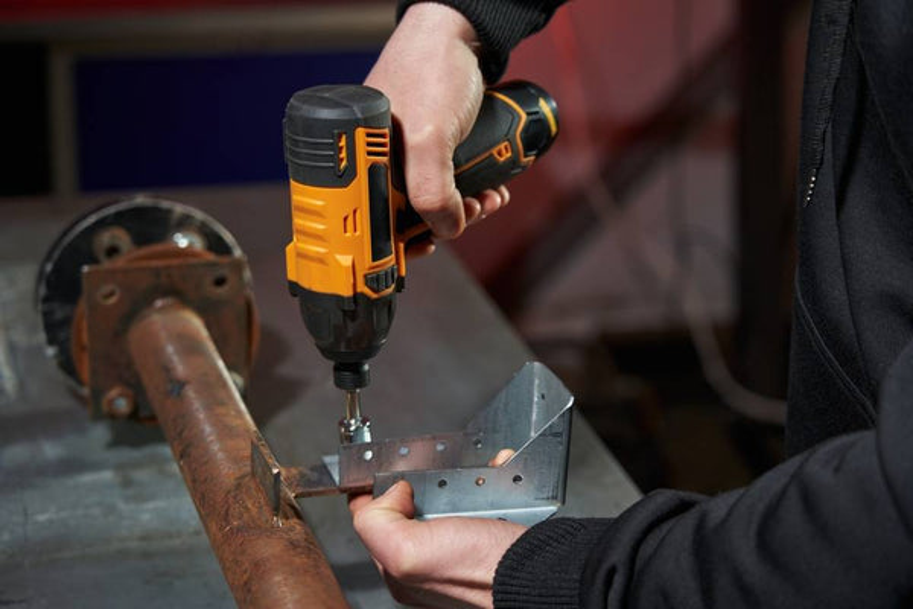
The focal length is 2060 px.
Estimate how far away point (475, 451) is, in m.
1.07
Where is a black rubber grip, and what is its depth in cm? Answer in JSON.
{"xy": [498, 143], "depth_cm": 115.6}
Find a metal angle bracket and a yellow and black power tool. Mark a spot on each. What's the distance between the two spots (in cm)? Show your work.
Metal angle bracket: pixel (455, 460), depth ≈ 107.2 cm
Yellow and black power tool: pixel (378, 212), depth ≈ 104.1 cm
Gap in the image plane ≈ 13.4 cm
Depth gap = 107.2 − 104.1 = 3.1 cm
Straight-line distance = √(gap in the image plane² + depth gap²) = √(13.4² + 3.1²) = 13.8 cm
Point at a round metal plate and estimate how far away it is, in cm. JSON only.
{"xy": [108, 247], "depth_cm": 126.8}
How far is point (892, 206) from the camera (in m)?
0.98
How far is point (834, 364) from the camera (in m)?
1.03
